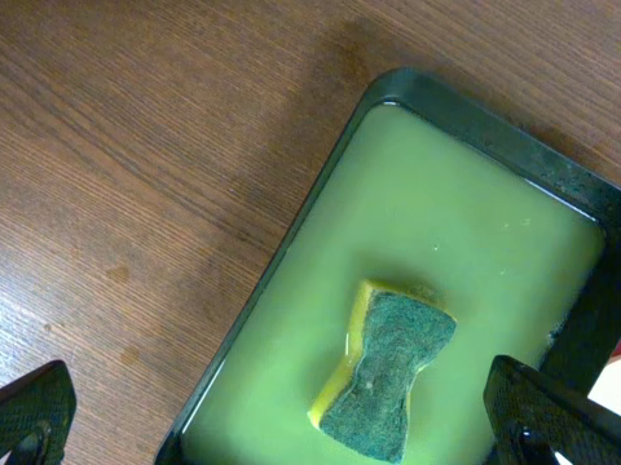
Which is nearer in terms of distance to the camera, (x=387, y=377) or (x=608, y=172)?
(x=387, y=377)

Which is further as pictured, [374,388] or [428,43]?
[428,43]

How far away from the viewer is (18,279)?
246 millimetres

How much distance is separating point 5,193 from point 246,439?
21.2 centimetres

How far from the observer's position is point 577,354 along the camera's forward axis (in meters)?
0.250

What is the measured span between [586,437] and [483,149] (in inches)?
8.82

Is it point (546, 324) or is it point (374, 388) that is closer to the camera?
point (374, 388)

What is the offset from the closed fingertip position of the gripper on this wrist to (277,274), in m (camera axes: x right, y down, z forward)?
(-0.013, -0.008, 0.162)

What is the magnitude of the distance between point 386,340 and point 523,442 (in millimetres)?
159

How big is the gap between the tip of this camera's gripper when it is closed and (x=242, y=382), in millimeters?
172

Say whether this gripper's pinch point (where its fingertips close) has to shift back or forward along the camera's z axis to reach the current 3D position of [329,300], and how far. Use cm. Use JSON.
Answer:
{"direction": "forward", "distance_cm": 16.4}

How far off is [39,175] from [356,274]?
8.09 inches

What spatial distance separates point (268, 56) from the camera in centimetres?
26.3

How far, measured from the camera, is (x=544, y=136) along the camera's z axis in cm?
27.7

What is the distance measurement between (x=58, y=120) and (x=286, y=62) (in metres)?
0.147

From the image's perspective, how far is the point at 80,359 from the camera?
24.8 centimetres

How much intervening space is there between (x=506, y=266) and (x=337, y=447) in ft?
0.505

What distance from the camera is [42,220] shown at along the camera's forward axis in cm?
24.8

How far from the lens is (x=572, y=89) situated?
0.280 meters

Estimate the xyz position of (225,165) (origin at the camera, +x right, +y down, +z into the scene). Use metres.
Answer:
(-0.053, -0.041, 0.258)

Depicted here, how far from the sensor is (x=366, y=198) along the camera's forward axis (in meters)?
0.263

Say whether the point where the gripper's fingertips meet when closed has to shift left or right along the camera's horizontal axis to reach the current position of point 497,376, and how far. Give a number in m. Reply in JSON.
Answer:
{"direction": "right", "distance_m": 0.048}

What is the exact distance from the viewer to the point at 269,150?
0.856 ft

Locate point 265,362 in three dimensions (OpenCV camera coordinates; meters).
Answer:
(-0.028, 0.079, 0.255)

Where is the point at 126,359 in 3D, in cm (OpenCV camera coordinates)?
(-11.3, 7.8, 25.0)
